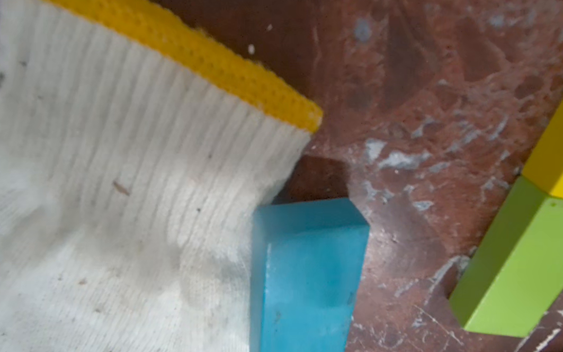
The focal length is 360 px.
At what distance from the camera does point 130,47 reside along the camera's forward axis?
74 millimetres

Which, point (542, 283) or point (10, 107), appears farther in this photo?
point (542, 283)

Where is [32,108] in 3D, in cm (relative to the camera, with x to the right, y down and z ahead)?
(-5.6, -1.4, 7.9)

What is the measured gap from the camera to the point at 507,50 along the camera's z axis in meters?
0.093

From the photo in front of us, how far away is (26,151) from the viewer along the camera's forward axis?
0.275 feet

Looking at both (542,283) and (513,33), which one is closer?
(513,33)

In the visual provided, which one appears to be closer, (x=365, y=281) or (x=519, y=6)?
(x=519, y=6)

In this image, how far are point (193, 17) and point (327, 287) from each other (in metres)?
0.075

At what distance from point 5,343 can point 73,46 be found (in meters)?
0.091

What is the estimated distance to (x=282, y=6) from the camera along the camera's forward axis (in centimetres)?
8.4

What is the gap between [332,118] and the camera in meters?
0.097

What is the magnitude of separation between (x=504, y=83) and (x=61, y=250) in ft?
0.419

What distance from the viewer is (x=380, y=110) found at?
97 millimetres

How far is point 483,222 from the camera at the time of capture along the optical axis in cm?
11.7

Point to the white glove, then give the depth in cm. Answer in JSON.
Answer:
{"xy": [49, 250], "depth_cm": 9.6}

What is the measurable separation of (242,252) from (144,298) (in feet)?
0.110

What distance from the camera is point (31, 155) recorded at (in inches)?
3.32

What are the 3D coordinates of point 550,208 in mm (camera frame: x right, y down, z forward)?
(74, 9, 100)
